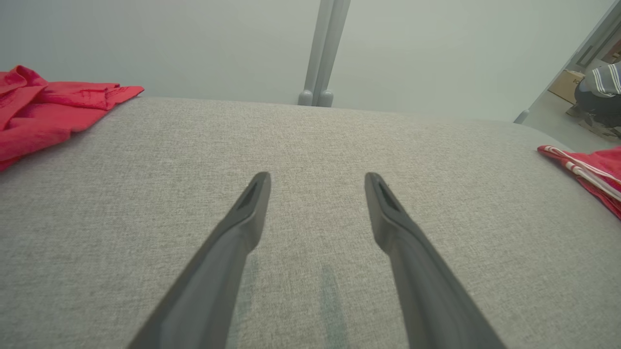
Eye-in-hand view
**Identify whichever of point (137, 306) and point (520, 301) lies farther from the camera.**
Point (520, 301).

**Between point (352, 325) and point (566, 134), which is nearer the lens?**
Point (352, 325).

**Say the depth of point (210, 58).**
About 50.0 cm.

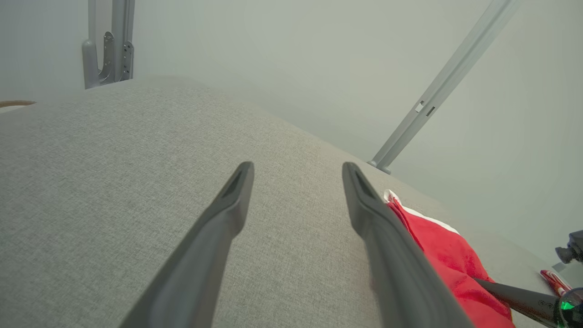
**Identify whichever of point (50, 272) and point (277, 142) lies farther from the camera.**
Point (277, 142).

**Between point (87, 170) and point (293, 29), which is nearer the lens?**
Point (87, 170).

**Say the depth of point (272, 93).**
About 72.9 cm.

